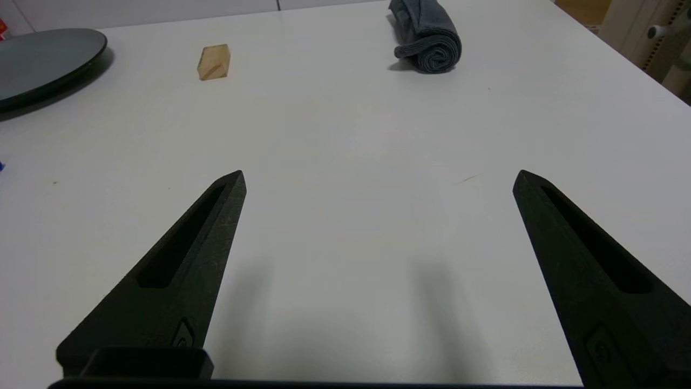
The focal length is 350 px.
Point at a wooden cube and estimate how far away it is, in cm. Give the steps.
Pixel: (214, 61)
Edges: (198, 64), (229, 59)
Size in the image = sqrt((229 - 198)**2 + (64 - 59)**2) = 31 px
True size ~ 3.9 cm
Depth = focal length * true size / size in the image = 350 * 3.9 / 31 = 44.0 cm
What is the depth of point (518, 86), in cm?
36.9
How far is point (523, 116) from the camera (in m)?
0.329
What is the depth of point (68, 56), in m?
0.475
